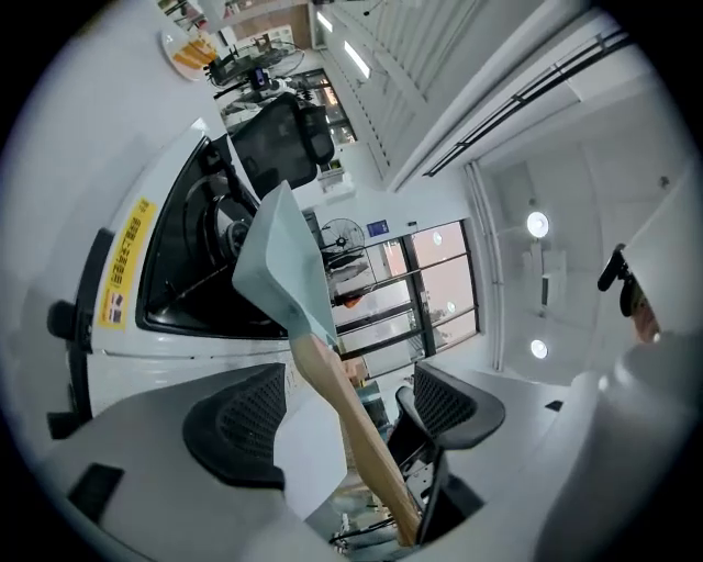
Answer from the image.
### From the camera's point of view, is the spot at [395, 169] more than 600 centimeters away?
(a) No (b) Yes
a

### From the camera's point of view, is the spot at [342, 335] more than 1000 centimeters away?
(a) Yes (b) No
b

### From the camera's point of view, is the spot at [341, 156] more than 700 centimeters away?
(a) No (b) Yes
a

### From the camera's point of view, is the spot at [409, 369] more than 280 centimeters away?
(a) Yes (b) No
a

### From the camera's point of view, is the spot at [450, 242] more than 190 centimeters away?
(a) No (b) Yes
b

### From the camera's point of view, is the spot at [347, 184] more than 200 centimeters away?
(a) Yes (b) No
a

